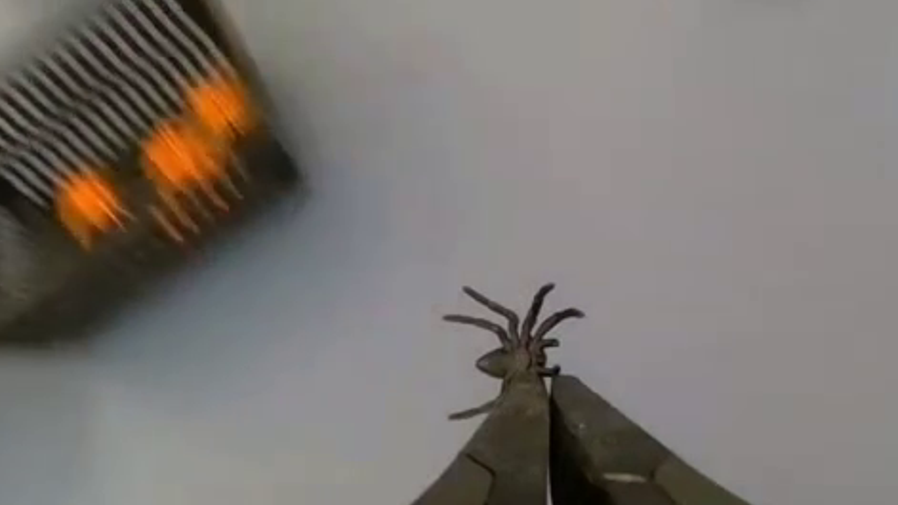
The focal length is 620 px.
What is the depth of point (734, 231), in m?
0.196
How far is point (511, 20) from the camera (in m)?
0.249
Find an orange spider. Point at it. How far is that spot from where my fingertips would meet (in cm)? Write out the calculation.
Where the fingertips would meet: at (546, 410), depth ≈ 10.9 cm
Orange spider: at (92, 210), depth ≈ 27.2 cm
Forward = object depth - fingertip depth = 27.2 - 10.9 = 16.3 cm
Right of the fingertips ≈ -18.5 cm
Down from the fingertips ≈ -6.0 cm
Straight-line distance = sqrt(forward^2 + right^2 + down^2) = sqrt(16.3^2 + (-18.5)^2 + (-6.0)^2) = 25.4 cm
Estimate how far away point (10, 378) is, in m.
0.266
